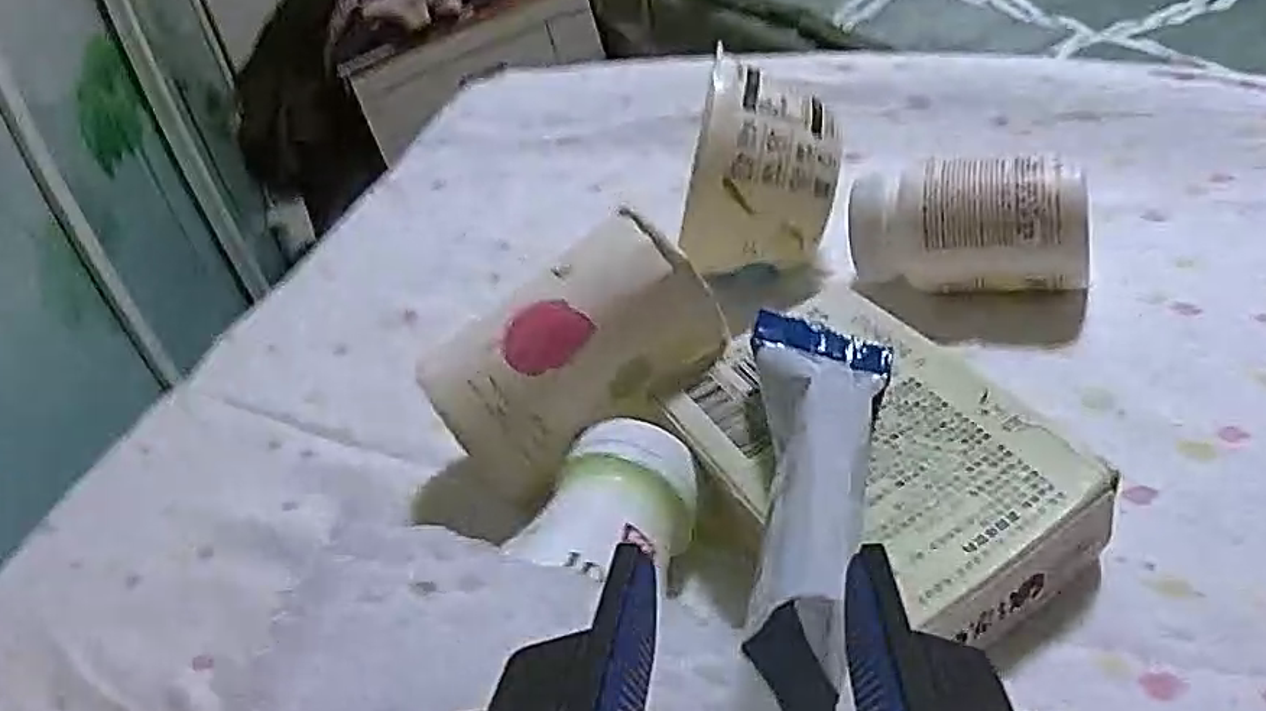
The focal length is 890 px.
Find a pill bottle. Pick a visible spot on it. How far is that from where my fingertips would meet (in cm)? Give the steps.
Where the fingertips would meet: pixel (753, 600), depth ≈ 12.9 cm
Pill bottle: pixel (971, 227), depth ≈ 28.8 cm
Ahead = object depth − fingertip depth = 28.8 − 12.9 = 15.9 cm
Right of the fingertips ≈ 7.4 cm
Down from the fingertips ≈ -7.9 cm
Straight-line distance = √(ahead² + right² + down²) = √(15.9² + 7.4² + (-7.9)²) = 19.2 cm
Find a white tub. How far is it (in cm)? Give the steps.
Pixel: (765, 169)
Edge pixels: (746, 272), (780, 92)
Span in pixels = √((780 − 746)² + (272 − 92)²) = 183 px
Physical span ≈ 6.6 cm
Depth = focal length × physical span / span in pixels = 890 × 6.6 / 183 = 32.1 cm
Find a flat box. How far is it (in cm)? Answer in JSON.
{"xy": [956, 481], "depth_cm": 21.1}
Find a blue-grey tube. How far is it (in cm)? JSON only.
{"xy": [812, 481], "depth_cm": 17.2}
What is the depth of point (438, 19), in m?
1.79
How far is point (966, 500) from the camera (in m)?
0.21
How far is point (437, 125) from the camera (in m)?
0.55
